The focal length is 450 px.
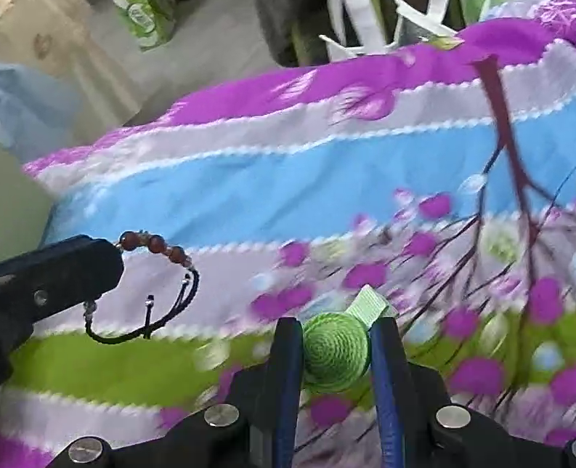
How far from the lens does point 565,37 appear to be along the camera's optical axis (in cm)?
25.5

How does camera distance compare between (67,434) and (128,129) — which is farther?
(128,129)

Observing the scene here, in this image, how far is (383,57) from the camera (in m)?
0.32

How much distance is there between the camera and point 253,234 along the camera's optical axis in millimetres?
268

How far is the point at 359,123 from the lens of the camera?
11.53 inches

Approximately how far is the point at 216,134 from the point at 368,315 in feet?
0.76

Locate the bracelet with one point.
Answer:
(157, 273)

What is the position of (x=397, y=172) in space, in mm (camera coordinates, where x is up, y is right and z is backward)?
(37, 67, -264)

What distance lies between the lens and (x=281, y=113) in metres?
0.32

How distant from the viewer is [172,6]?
147.7cm

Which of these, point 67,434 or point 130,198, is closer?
point 67,434

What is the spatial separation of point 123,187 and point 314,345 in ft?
0.82

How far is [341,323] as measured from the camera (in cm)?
12.1

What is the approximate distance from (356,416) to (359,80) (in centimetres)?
23.0

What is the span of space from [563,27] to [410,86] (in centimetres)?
12.8

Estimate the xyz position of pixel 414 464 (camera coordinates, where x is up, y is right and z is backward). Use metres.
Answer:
(-0.042, 0.022, -0.070)

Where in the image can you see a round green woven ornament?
(335, 347)

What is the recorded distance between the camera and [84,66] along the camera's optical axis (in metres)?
0.82

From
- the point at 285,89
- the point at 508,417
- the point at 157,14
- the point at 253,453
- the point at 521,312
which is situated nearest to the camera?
the point at 253,453
